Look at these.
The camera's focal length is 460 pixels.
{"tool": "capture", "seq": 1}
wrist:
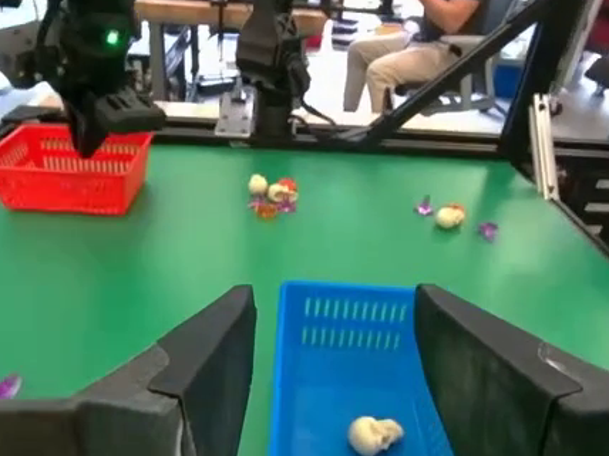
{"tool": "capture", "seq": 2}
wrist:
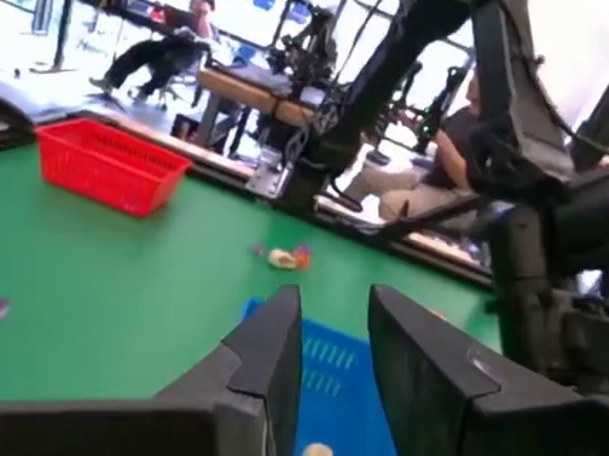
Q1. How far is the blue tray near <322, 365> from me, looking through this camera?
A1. ~0.37 m

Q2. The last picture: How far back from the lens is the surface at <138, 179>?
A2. ~0.50 m

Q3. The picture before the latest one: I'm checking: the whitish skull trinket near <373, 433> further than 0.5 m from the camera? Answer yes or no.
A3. no

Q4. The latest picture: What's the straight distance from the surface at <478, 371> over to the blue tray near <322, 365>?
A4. ~0.31 m

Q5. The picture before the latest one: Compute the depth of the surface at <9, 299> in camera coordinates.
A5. ~0.37 m

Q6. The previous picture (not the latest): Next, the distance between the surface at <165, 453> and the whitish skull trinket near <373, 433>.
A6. ~0.25 m

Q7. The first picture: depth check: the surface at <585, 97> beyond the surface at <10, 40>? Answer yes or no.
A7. yes

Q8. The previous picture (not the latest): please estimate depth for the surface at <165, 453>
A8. ~0.05 m

